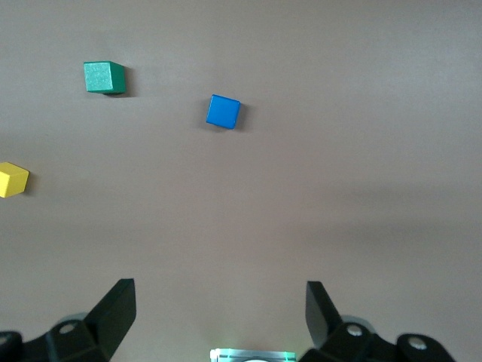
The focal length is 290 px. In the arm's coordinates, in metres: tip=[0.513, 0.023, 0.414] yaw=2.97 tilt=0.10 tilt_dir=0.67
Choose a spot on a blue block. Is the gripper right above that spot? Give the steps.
Blue block: pixel (223, 111)
Spot straight below the gripper: (249, 171)
Gap right in the image ≈ -0.040 m
Gap up in the image ≈ 0.114 m
Image right, in the arm's axes = (cos(yaw), sin(yaw)) = (cos(2.97), sin(2.97)) = (-0.985, 0.171)
Image up, in the arm's axes = (-sin(yaw), cos(yaw)) = (-0.171, -0.985)
Move = gap right × image right + gap up × image up = -0.040 × (-0.985, 0.171) + 0.114 × (-0.171, -0.985) = (0.020, -0.119) m
New position = tip + move = (0.513, 0.023) + (0.020, -0.119) = (0.533, -0.096) m
Distance to move = √(0.020² + (-0.119)²) = 0.121 m
Lined up (within 0.02 m)? 0.121 ≥ 0.02, so no
